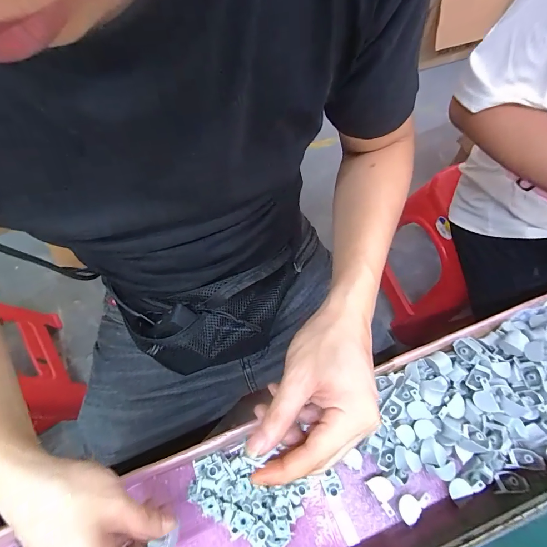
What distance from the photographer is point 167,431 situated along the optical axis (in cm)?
46.7

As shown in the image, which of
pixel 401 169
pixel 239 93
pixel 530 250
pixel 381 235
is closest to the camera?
pixel 239 93

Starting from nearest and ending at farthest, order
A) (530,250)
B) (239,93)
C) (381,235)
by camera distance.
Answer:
(239,93)
(381,235)
(530,250)

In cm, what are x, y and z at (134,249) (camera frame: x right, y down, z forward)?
(-13.4, -2.3, 30.9)

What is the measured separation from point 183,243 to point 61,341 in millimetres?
1004

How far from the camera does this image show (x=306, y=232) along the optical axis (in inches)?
21.00

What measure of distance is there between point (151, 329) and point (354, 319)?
25.2 centimetres

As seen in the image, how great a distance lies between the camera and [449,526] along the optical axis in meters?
0.336

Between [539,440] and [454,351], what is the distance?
0.121m

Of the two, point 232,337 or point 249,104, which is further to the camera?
point 232,337

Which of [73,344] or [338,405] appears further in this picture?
[73,344]

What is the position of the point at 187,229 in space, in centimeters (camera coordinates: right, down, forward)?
(-8.2, -4.2, 30.7)

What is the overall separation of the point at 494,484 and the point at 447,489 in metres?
0.048

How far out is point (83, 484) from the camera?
23.9 centimetres

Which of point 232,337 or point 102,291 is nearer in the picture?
point 232,337

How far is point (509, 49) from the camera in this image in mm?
358

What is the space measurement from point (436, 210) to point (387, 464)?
604mm

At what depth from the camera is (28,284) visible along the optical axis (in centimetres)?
111.5

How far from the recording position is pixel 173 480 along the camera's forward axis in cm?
36.5

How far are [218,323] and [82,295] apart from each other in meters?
0.979

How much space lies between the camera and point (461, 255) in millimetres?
651

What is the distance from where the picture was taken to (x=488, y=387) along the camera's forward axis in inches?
13.82

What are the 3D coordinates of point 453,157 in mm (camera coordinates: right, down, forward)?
(610, -392, 1089)
